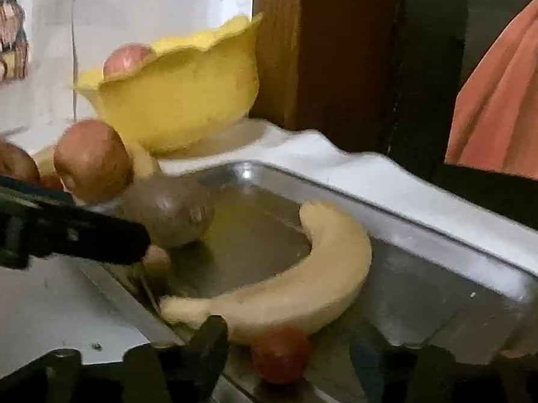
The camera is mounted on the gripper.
Looking at a transparency of this image from the side where it reads correctly, is the kiwi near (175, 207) to the right or left?
Left
To centre the kiwi in view, should the wrist camera pan left or right?
Left
With view-space z negative in front of the camera, would the small red tomato near (282, 354) or the kiwi have a z of greater magnitude? Answer the small red tomato near (282, 354) or the kiwi.
The kiwi
Would a line sliding down from the top of the photo reach the banana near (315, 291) before the small red tomato near (282, 354)?
Yes
